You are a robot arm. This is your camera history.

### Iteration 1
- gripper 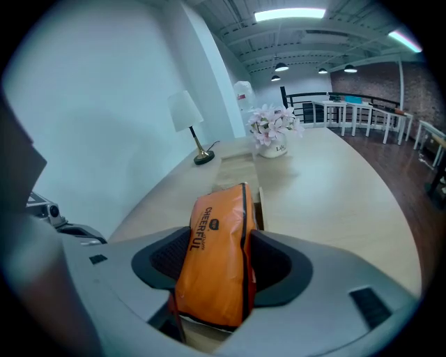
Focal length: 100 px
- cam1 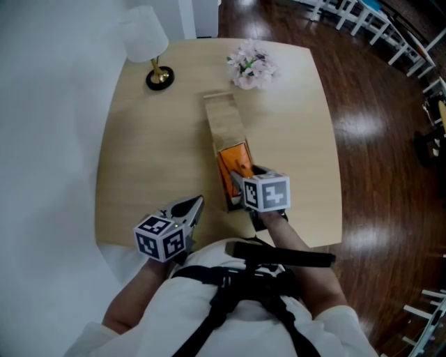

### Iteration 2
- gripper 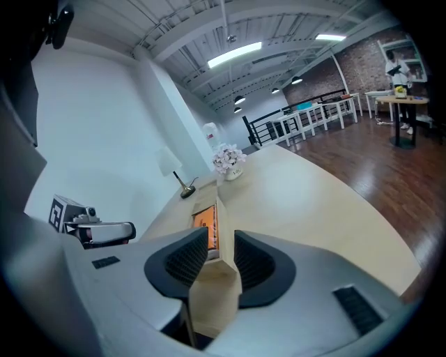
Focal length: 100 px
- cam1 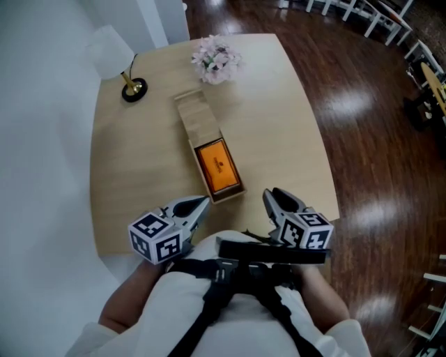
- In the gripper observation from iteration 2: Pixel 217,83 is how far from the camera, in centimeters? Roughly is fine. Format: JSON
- {"estimate_cm": 323}
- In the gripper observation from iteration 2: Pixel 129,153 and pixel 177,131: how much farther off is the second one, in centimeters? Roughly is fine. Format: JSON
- {"estimate_cm": 51}
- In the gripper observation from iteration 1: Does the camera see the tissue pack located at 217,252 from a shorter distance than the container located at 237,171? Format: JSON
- {"estimate": true}
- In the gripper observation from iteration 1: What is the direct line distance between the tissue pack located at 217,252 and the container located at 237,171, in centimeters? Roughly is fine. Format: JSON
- {"estimate_cm": 22}
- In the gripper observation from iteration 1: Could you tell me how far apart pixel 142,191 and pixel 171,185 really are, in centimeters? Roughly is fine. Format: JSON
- {"estimate_cm": 19}
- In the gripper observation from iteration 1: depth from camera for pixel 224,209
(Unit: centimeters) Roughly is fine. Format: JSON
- {"estimate_cm": 10}
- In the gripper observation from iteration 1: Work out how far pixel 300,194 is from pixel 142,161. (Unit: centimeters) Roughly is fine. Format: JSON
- {"estimate_cm": 72}
